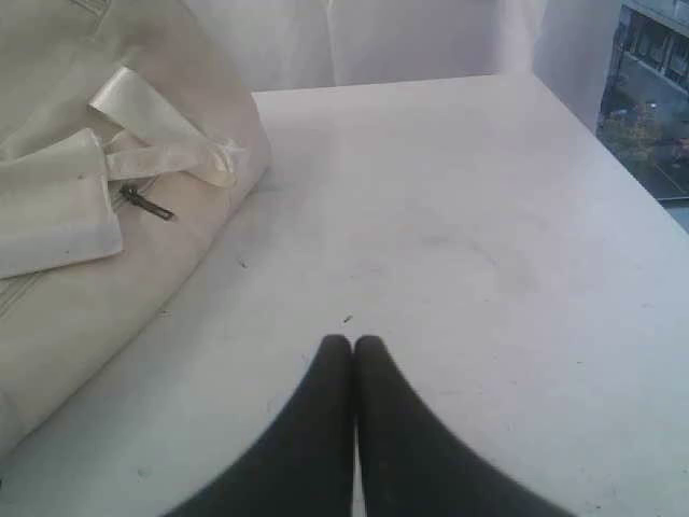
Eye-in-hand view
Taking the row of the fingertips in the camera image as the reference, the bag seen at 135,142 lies above it.
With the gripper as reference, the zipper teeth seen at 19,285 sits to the left.
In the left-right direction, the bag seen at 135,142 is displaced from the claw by 15 centimeters left.
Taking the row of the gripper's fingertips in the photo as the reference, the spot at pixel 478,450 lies below it.
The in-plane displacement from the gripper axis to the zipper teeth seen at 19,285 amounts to 18 centimeters left and 6 centimeters down.
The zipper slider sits 28 centimeters from the gripper's fingertips.
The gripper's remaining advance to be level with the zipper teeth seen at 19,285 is 17 centimeters.
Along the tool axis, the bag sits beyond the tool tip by 28 centimeters.
